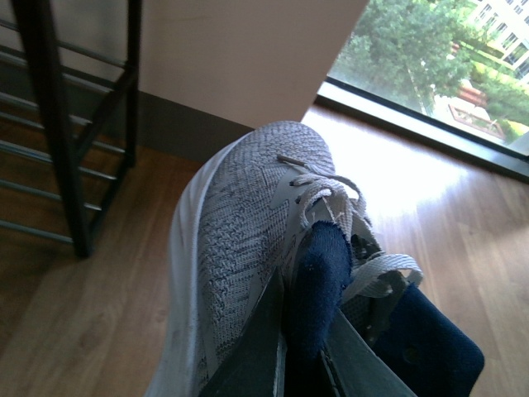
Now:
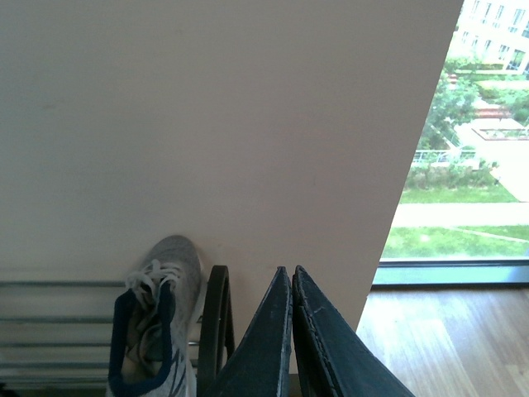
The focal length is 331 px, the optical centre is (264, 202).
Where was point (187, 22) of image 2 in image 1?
out of view
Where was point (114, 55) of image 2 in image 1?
out of view
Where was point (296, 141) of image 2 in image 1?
out of view
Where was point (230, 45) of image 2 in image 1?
out of view
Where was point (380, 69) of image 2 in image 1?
out of view
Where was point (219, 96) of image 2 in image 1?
out of view
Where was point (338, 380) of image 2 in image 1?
on the gripper
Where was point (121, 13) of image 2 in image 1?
out of view
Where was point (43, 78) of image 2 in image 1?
out of view
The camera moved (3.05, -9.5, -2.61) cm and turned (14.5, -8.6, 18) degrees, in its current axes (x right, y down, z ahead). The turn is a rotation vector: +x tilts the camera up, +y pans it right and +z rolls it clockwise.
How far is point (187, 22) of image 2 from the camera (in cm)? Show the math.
Same point in image 1: out of view, so can't triangulate
Depth by eye: about 33.1 cm
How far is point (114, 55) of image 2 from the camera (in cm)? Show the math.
Same point in image 1: out of view, so can't triangulate
Depth by eye: about 34.8 cm
